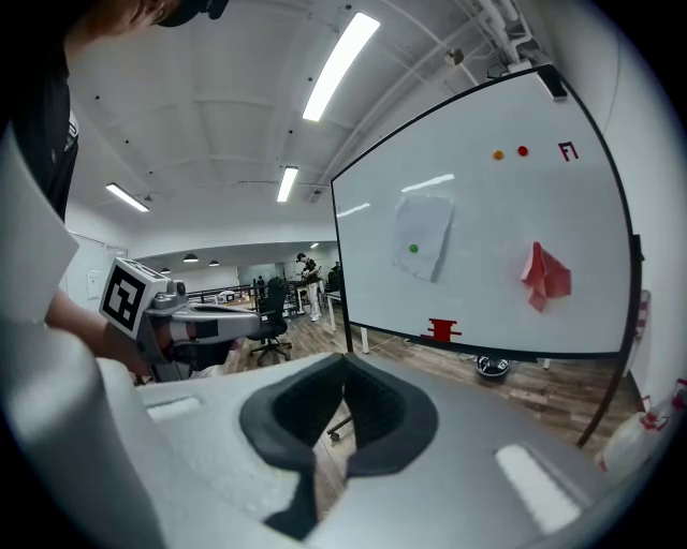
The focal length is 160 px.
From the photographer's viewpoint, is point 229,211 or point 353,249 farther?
point 229,211

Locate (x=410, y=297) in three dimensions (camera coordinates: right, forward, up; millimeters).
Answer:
(266, 625, -100)

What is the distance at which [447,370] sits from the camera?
150.8 cm

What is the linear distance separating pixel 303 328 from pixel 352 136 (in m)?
3.871

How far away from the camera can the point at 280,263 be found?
5.169 metres

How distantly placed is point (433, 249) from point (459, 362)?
6.281 feet

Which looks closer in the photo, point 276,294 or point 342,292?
point 342,292

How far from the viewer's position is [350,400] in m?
0.095

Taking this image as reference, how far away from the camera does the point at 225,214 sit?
3.552 m

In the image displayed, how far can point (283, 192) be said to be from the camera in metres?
2.873

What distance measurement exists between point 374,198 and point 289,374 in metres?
0.776

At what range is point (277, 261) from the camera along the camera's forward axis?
506.3cm

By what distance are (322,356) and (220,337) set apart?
148 millimetres

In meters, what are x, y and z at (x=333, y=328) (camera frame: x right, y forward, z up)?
(-0.221, 3.029, -1.079)

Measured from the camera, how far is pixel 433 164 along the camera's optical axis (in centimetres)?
48.3

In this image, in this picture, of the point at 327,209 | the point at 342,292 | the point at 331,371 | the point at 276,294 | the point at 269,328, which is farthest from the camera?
the point at 327,209

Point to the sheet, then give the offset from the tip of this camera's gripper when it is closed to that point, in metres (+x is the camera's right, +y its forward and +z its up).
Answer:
[423,237], offset (0.296, 0.448, 0.184)

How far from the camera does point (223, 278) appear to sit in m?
4.678
